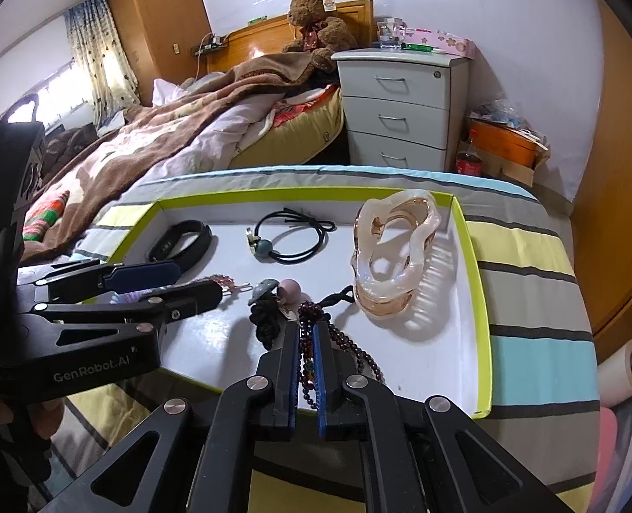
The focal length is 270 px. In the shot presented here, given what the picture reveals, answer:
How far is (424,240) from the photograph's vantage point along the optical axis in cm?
14.4

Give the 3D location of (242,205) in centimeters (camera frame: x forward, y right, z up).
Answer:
(22.1, -6.3, 4.4)

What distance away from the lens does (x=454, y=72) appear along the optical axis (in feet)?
1.913

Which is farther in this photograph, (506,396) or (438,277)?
(438,277)

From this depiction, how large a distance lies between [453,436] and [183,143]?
0.785m

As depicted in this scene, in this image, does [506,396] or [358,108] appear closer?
[506,396]

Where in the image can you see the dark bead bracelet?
(348,344)

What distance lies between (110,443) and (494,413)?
23.9 centimetres

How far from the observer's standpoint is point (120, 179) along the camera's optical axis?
1.721 feet

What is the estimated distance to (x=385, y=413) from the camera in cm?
6.2

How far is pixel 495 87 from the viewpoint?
0.750 meters

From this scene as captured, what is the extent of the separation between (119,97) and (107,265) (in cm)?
277.9

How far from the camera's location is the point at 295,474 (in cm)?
9.8

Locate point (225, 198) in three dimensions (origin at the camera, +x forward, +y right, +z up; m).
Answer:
(0.220, -0.079, 0.051)

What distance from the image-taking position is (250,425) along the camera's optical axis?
0.194 feet

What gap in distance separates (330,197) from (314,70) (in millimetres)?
936

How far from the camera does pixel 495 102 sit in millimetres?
749

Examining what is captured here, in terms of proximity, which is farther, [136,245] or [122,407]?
[136,245]
